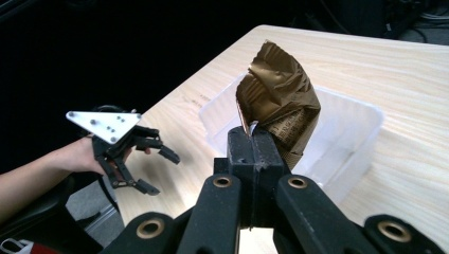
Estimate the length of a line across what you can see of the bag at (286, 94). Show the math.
Real size ≈ 3.1 cm
Edges: (261, 127), (305, 72)
Size in pixels = √((305 - 261)² + (127 - 72)²) = 70 px
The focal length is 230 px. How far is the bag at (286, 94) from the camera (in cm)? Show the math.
Distance from the camera = focal length · real size / size in pixels = 230 · 3.1 / 70 = 10.2 cm
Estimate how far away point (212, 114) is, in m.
0.391
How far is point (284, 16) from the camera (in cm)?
123.1
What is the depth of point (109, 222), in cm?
133.2
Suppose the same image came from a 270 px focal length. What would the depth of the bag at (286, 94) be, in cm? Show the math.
Distance from the camera = focal length · real size / size in pixels = 270 · 3.1 / 70 = 12.0 cm
